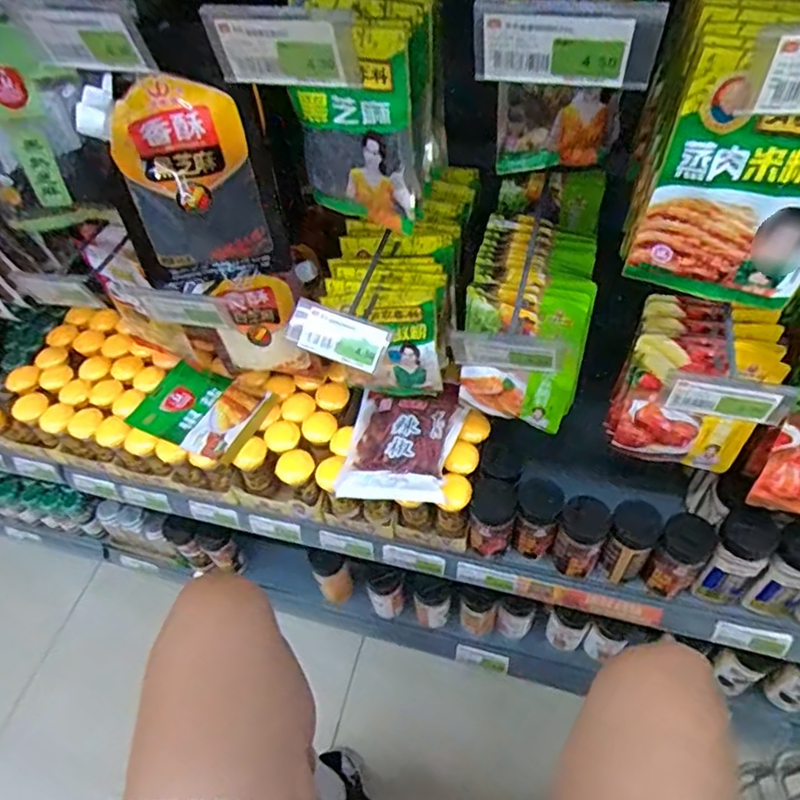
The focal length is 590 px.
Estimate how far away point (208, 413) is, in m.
0.81
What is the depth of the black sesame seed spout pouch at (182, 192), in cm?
54.5
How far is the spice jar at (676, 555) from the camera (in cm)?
70.0
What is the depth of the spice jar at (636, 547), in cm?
71.3
